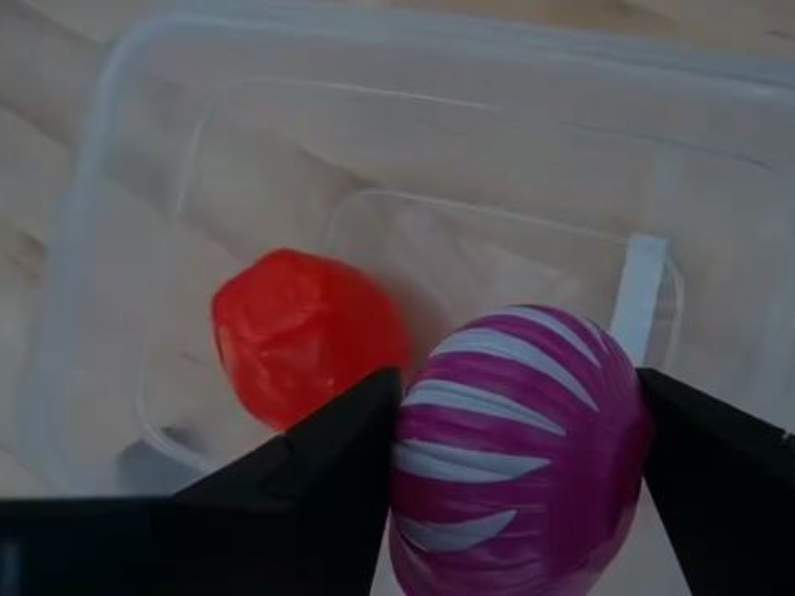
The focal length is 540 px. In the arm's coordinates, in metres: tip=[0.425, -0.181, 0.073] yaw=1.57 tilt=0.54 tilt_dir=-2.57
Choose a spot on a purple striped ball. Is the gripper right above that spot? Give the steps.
Purple striped ball: pixel (524, 424)
Spot straight below the gripper: (520, 397)
Error right in the image: about 0.006 m
Error up in the image: about -0.003 m
Image right, in the arm's axes = (cos(yaw), sin(yaw)) = (cos(1.57), sin(1.57)) = (0.001, 1.000)
Image up, in the arm's axes = (-sin(yaw), cos(yaw)) = (-1.000, 0.001)
Move = error right * image right + error up * image up = 0.006 * (0.001, 1.000) + (-0.003) * (-1.000, 0.001) = (0.003, 0.006) m
New position = tip + move = (0.425, -0.181) + (0.003, 0.006) = (0.428, -0.175) m
Length of the move = sqrt(0.003^2 + 0.006^2) = 0.007 m
Lined up (within 0.02 m)? 0.007 < 0.02, so yes
